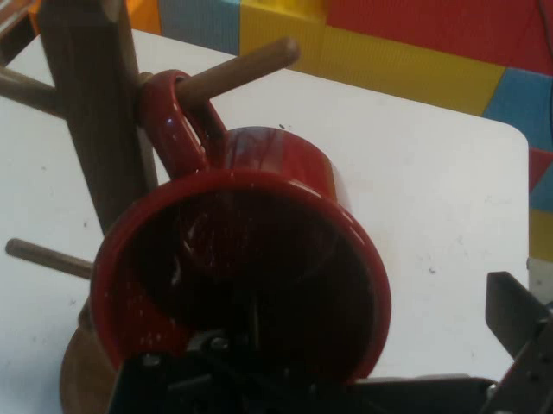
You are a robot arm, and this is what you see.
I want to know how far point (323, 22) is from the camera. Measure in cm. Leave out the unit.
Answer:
87.8
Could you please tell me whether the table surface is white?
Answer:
Yes, it is white.
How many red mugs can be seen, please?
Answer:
One mug.
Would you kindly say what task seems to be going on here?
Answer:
The gripper seems to be hanging a mug on a wooden rack or taking it off.
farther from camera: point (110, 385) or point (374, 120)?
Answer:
point (374, 120)
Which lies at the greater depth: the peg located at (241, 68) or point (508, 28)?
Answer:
point (508, 28)
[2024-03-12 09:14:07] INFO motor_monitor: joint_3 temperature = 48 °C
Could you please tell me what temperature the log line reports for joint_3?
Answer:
The log line reports a temperature of 48 °C for joint_3.
